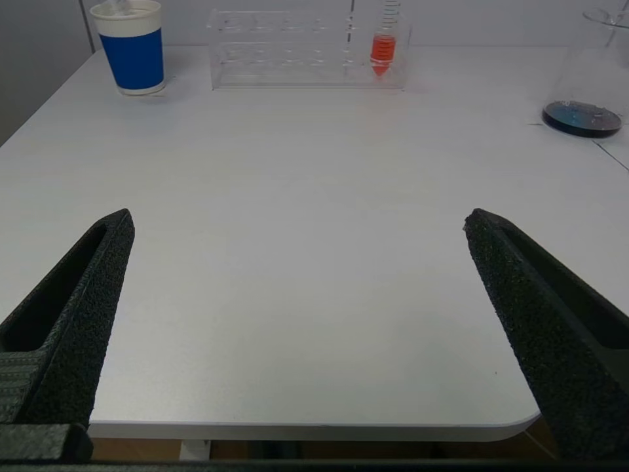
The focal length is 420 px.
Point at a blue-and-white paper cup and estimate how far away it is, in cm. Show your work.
Pixel: (128, 20)
Endpoints: (104, 49), (162, 45)
Apparent size = √((162 - 104)² + (49 - 45)²) = 58 px
Real size ≈ 6.6 cm
Depth = focal length × real size / apparent size = 420 × 6.6 / 58 = 47.8 cm
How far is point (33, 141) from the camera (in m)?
0.434
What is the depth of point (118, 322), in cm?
25.6
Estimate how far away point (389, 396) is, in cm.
21.9
